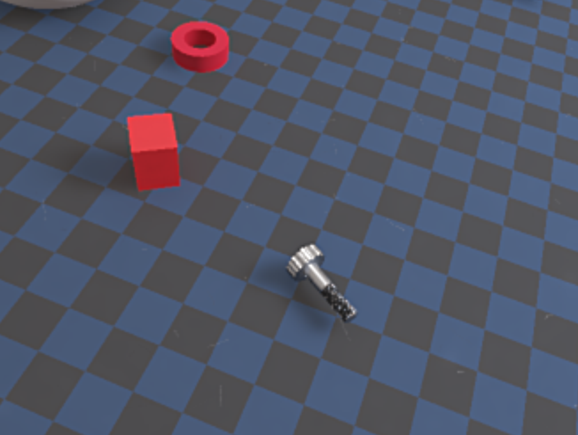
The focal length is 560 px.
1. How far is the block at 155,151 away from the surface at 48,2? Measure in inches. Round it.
9 inches
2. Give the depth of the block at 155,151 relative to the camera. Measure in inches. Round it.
17 inches
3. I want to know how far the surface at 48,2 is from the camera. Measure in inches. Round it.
21 inches
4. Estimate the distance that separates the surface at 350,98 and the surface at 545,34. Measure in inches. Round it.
11 inches
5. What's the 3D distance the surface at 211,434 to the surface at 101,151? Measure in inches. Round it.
10 inches
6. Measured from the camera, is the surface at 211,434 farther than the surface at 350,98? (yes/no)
no
